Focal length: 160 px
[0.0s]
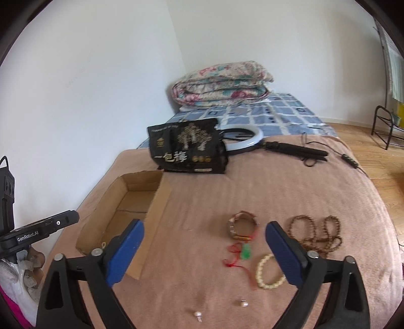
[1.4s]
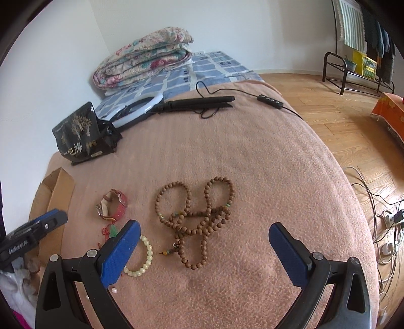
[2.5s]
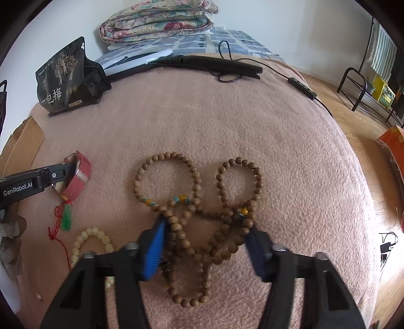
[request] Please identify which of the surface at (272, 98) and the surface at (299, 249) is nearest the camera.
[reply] The surface at (299, 249)
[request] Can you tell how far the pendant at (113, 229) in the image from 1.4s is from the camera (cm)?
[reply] Roughly 21.2cm
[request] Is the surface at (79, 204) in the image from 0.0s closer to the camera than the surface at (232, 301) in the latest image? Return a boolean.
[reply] False
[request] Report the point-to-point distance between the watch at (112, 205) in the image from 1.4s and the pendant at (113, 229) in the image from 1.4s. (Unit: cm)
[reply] Roughly 5.2cm
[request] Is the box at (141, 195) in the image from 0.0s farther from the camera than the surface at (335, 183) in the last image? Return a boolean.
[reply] True
